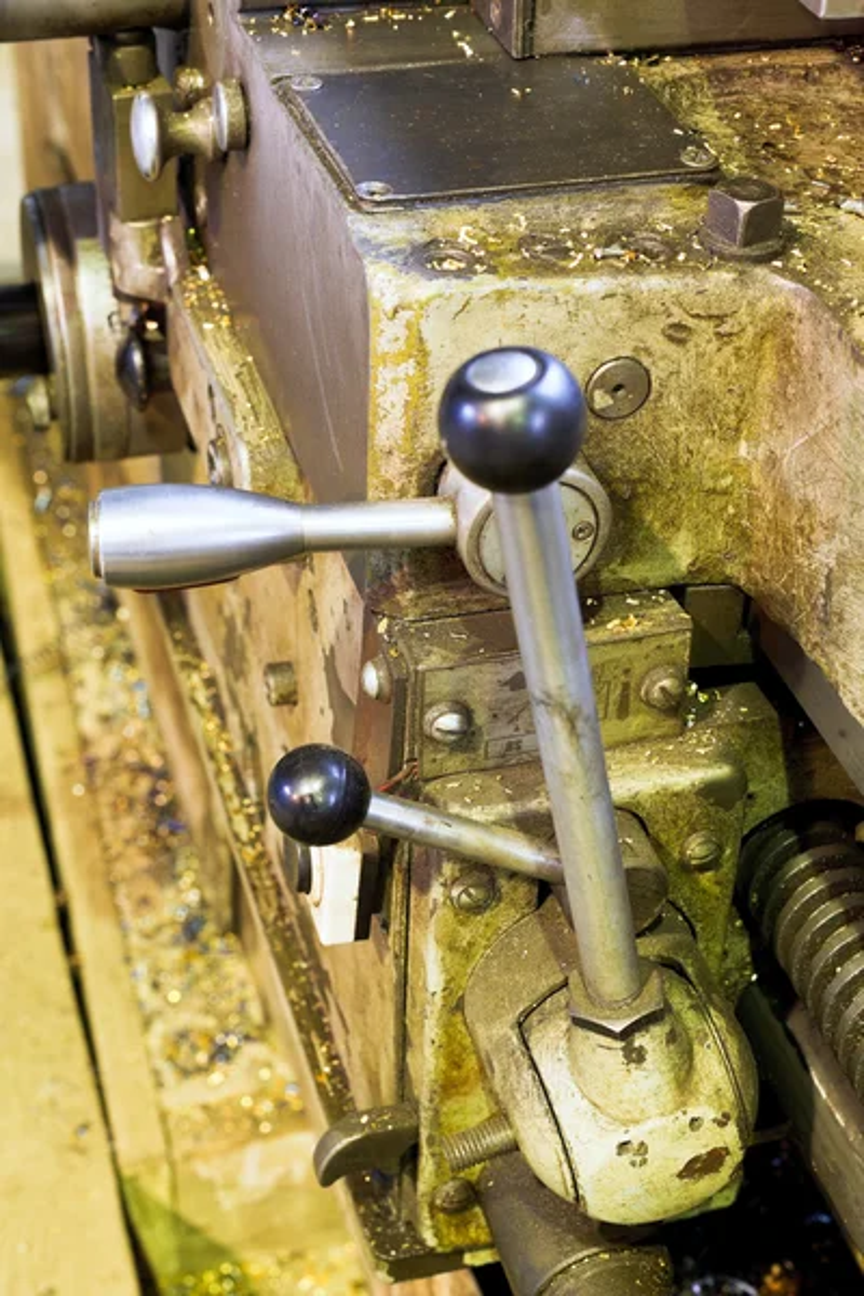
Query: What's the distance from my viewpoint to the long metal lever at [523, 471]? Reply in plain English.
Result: Around 713 mm.
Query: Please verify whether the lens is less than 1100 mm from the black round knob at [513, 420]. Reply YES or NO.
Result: YES
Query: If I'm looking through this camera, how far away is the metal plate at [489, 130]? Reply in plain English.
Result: About 918 mm.
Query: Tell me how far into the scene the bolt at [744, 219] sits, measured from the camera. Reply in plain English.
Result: Looks like 853 mm.
